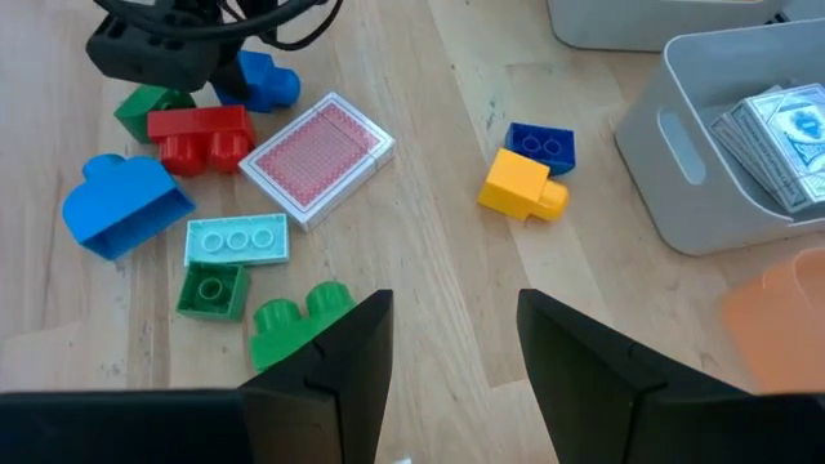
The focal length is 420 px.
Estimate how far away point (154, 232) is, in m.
0.276
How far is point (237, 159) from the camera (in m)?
0.287
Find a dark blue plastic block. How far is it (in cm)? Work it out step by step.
Pixel: (124, 205)
Endpoints: (93, 158), (145, 239)
Apparent size = √((145 - 93)² + (239 - 158)²) = 96 px
True size ≈ 6.1 cm
Depth = focal length × true size / apparent size = 420 × 6.1 / 96 = 26.7 cm
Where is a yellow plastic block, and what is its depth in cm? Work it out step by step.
Pixel: (520, 192)
Endpoints: (489, 175), (565, 206)
Apparent size = √((565 - 489)² + (206 - 175)²) = 82 px
True size ≈ 5.6 cm
Depth = focal length × true size / apparent size = 420 × 5.6 / 82 = 28.7 cm
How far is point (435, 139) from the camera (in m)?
0.326
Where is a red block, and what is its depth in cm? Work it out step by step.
Pixel: (204, 135)
Endpoints: (158, 144), (253, 137)
Apparent size = √((253 - 158)² + (144 - 137)²) = 95 px
True size ≈ 6.2 cm
Depth = focal length × true size / apparent size = 420 × 6.2 / 95 = 27.4 cm
